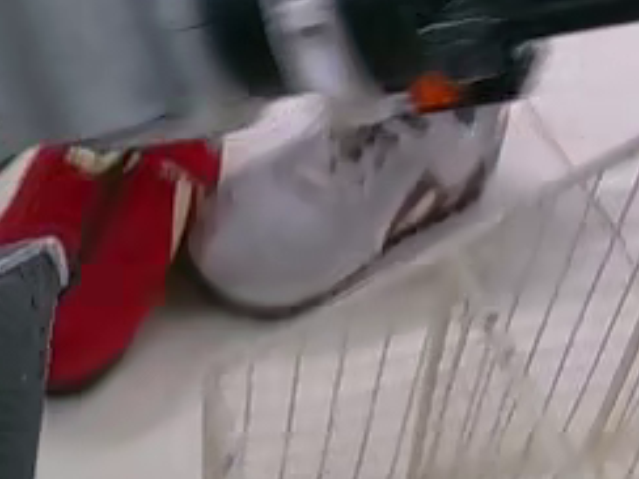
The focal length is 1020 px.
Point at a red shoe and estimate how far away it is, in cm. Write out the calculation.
Position in the image: (119, 210)
Endpoints: (15, 197), (164, 289)
Size in the image = √((164 − 15)² + (289 − 197)²) = 175 px
True size ≈ 6.9 cm
Depth = focal length × true size ÷ size in the image = 1020 × 6.9 ÷ 175 = 40.2 cm
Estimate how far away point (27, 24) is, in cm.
22.8
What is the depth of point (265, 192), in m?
0.437
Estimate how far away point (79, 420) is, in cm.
39.7
